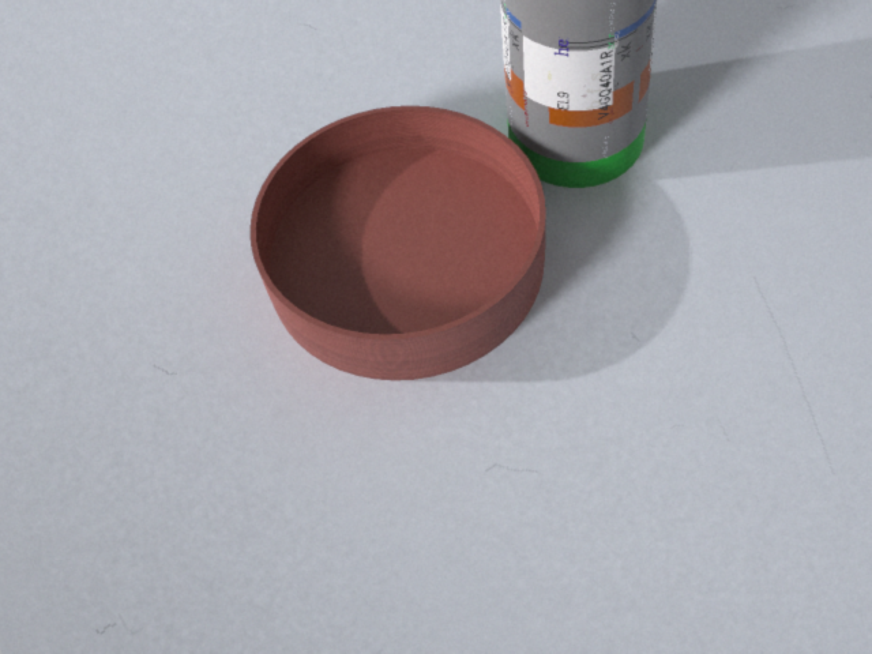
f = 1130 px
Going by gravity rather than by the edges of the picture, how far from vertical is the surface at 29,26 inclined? 90°
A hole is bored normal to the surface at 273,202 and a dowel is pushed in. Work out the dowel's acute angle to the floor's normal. 89°
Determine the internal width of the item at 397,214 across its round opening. 9.8 cm
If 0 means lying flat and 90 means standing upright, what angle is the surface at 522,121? 90°
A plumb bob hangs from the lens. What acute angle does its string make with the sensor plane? 57°
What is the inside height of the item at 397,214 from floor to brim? 2.1 cm
